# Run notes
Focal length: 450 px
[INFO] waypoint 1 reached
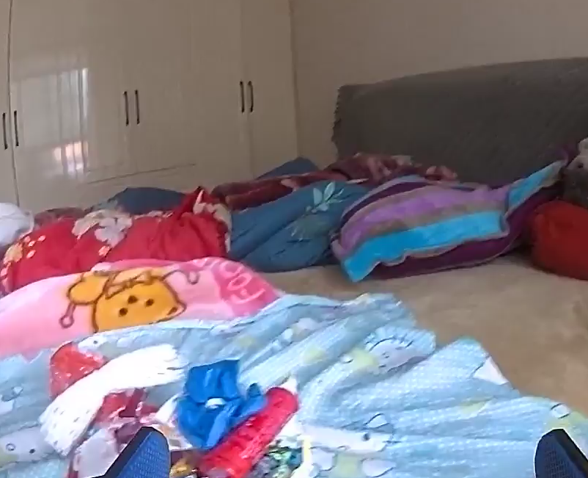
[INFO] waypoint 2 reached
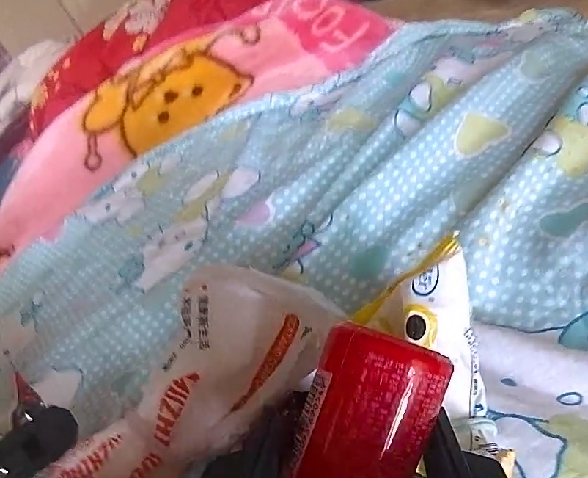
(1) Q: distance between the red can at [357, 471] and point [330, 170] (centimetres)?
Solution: I get 22cm.
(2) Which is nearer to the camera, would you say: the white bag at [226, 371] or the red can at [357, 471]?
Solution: Should be the red can.
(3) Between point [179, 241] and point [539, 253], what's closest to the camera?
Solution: The closer one is point [539, 253].
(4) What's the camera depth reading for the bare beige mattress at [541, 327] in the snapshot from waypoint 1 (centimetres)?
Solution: I'd say 55cm.
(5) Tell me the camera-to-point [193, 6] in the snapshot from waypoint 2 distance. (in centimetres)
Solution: It's 63cm away.
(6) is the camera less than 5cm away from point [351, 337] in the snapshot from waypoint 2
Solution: no
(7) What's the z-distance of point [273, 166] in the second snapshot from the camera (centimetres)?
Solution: Roughly 33cm.
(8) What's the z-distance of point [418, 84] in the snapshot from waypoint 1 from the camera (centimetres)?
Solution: Maybe 199cm.
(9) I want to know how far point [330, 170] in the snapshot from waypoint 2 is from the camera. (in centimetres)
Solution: Roughly 28cm from the viewpoint.
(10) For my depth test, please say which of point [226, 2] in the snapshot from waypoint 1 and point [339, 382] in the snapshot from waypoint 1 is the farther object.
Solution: Point [226, 2] in the snapshot from waypoint 1 is further away.
